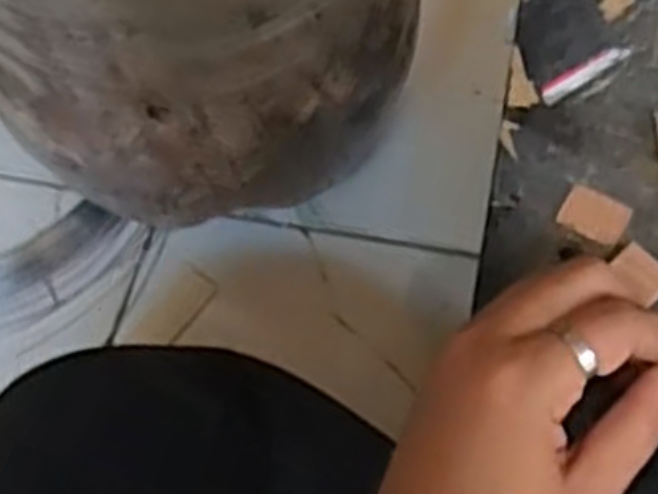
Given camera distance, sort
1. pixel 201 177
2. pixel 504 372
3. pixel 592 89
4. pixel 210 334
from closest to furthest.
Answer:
pixel 504 372 < pixel 592 89 < pixel 201 177 < pixel 210 334

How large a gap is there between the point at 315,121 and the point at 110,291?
6.55 inches

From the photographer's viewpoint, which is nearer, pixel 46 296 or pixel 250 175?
pixel 250 175

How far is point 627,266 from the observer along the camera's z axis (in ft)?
1.22

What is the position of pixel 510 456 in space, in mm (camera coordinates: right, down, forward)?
(51, 58, 300)

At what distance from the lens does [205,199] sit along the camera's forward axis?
0.56 metres

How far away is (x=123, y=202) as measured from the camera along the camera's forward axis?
571 millimetres

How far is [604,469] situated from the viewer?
1.027 feet

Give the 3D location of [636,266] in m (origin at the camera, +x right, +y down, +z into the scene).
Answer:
(0.109, 0.007, 0.370)

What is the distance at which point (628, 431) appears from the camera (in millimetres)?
315

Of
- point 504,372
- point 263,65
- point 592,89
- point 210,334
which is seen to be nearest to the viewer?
point 504,372

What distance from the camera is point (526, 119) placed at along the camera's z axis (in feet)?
1.35

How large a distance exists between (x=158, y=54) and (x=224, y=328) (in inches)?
7.80

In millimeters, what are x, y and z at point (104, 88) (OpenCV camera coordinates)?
(-101, -72, 487)

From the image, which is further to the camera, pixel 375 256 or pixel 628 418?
pixel 375 256

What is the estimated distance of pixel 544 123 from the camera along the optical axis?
41.1cm

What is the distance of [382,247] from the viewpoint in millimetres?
621

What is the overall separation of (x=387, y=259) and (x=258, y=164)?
11.0 cm

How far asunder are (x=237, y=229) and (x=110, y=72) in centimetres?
17.3

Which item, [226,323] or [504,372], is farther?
[226,323]

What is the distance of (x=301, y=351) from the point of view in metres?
0.61

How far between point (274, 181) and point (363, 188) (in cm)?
9.1

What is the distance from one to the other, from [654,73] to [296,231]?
0.873ft
